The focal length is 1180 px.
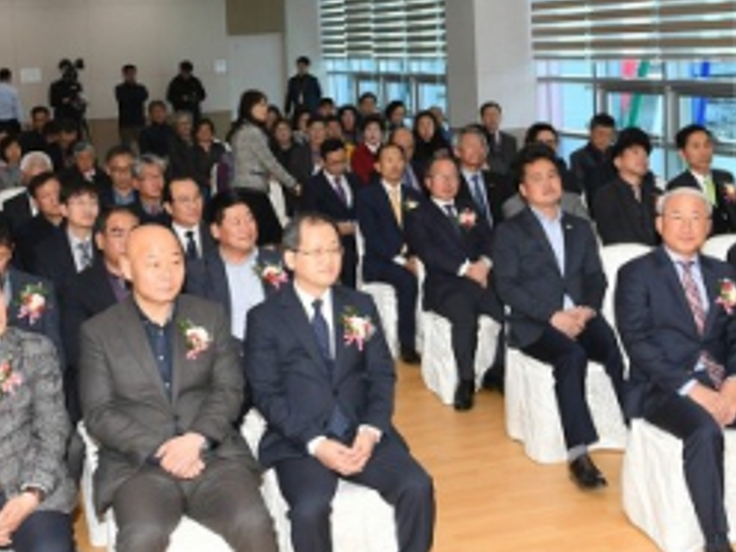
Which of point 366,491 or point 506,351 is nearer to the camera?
point 366,491

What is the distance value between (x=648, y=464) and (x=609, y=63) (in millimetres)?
8071

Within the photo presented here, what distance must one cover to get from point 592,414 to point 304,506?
2.15m

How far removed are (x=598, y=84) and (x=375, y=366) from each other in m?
8.65

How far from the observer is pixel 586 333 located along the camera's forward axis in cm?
569

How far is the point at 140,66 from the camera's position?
2121cm

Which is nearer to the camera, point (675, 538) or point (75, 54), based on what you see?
point (675, 538)

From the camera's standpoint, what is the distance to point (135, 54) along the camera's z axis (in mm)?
21113

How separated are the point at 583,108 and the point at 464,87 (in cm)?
154

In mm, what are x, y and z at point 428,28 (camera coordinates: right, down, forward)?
(842, -3441, 16206)

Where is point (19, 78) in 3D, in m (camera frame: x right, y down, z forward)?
(-6.14, -3.47, 20.45)

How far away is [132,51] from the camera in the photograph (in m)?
21.1

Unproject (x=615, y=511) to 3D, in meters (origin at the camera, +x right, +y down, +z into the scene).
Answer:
(1.04, 0.98, 5.11)

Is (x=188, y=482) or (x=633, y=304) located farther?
(x=633, y=304)

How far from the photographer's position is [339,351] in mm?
4287

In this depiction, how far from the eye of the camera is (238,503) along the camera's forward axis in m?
3.88

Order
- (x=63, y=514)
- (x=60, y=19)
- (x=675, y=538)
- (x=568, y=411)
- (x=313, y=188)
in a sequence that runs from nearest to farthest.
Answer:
1. (x=63, y=514)
2. (x=675, y=538)
3. (x=568, y=411)
4. (x=313, y=188)
5. (x=60, y=19)

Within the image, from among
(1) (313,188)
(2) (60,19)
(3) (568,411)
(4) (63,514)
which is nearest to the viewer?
(4) (63,514)

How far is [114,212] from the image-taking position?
5.26 meters

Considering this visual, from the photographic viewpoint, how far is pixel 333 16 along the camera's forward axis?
20.6 metres

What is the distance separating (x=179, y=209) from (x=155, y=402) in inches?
85.8

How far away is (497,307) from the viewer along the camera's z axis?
21.4 feet

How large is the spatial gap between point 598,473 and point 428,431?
1.11m
